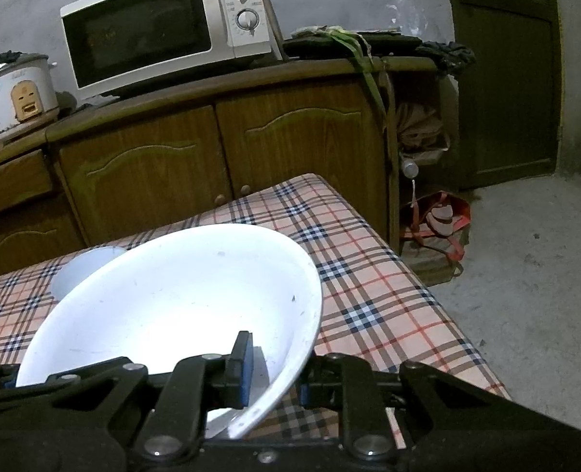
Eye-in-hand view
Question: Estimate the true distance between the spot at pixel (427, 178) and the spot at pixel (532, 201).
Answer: 31.1in

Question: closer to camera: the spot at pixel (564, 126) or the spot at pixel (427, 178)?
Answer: the spot at pixel (427, 178)

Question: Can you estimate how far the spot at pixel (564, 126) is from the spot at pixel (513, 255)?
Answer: 44.7in

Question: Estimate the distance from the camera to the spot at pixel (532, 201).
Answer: 57.4in

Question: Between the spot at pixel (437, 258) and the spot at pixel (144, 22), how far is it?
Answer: 40.9in

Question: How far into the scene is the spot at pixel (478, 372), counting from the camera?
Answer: 11.8in

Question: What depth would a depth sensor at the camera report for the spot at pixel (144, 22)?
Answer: 25.7in

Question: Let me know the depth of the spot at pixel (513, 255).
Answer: 44.9in

